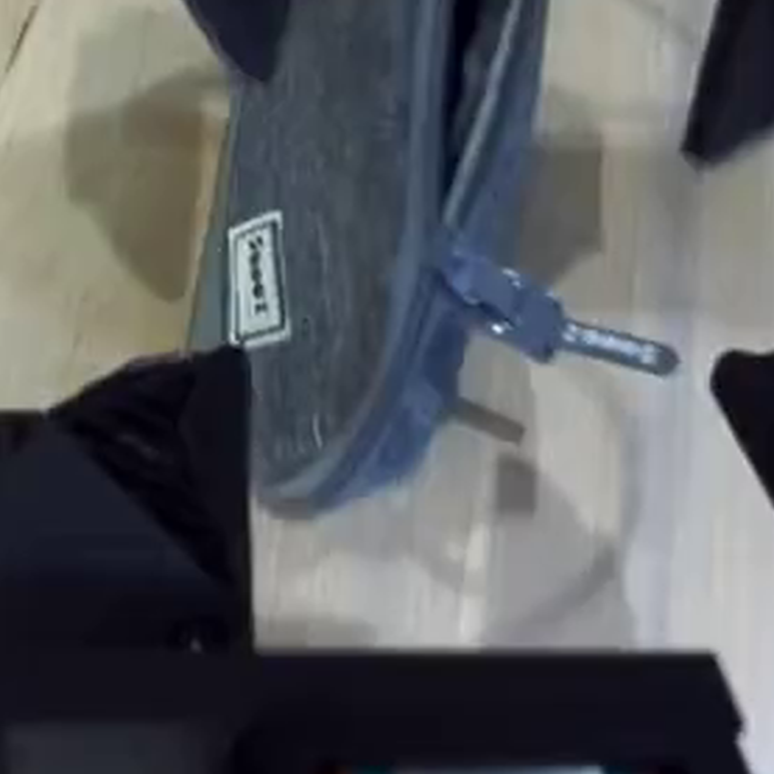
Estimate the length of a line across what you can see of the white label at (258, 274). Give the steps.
Physical span ≈ 3.6 cm
Opposite edges: (258, 216), (258, 345)
Span in pixels = 345 - 216 = 129 px
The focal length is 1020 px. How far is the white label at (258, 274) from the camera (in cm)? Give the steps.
Depth = focal length * physical span / span in pixels = 1020 * 3.6 / 129 = 28.5 cm
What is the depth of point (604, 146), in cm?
37.1
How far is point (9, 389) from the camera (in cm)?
30.7
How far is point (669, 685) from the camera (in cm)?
9.2
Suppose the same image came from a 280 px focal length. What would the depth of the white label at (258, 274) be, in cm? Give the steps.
Depth = focal length * physical span / span in pixels = 280 * 3.6 / 129 = 7.8 cm
